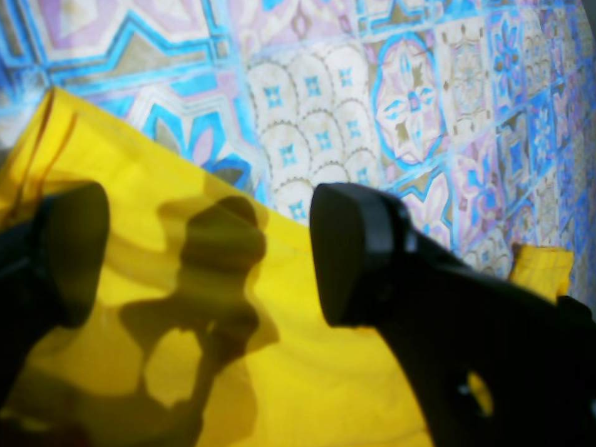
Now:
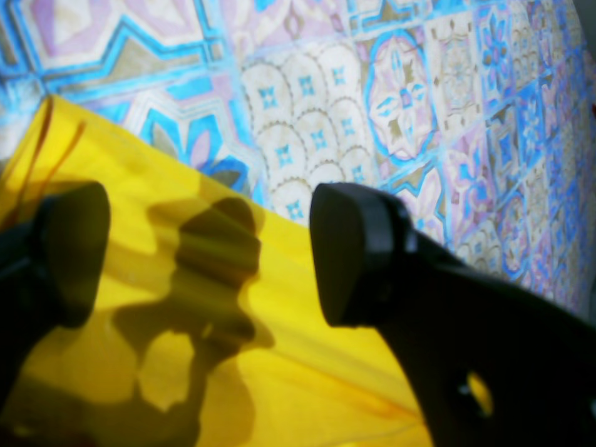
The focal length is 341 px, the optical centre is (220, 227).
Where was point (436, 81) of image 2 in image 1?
[445, 86]
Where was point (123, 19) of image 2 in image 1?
[129, 14]
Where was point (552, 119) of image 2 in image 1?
[563, 128]
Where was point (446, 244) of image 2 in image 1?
[451, 250]
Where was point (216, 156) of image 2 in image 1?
[219, 154]
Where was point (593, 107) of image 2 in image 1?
out of view
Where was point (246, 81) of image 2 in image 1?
[252, 80]
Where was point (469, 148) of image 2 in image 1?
[479, 154]
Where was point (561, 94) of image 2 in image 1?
[572, 104]
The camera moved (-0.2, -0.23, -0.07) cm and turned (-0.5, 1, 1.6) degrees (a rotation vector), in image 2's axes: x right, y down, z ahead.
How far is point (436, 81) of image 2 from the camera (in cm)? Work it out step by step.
In image 1: (445, 86)
Lens distortion: small
Corrected for the turn = (445, 86) rotated by (0.5, -1, -1.6) degrees = (433, 78)
Parallax in x = 433 − 436 = -3 px, too small to triangulate
Depth by eye ≈ 25.0 cm
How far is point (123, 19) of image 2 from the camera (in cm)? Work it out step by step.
In image 1: (129, 14)
Lens distortion: small
Corrected for the turn = (129, 14) rotated by (0.5, -1, -1.6) degrees = (116, 12)
Parallax in x = 116 − 123 = -7 px, too small to triangulate
Depth by eye ≈ 12.1 cm
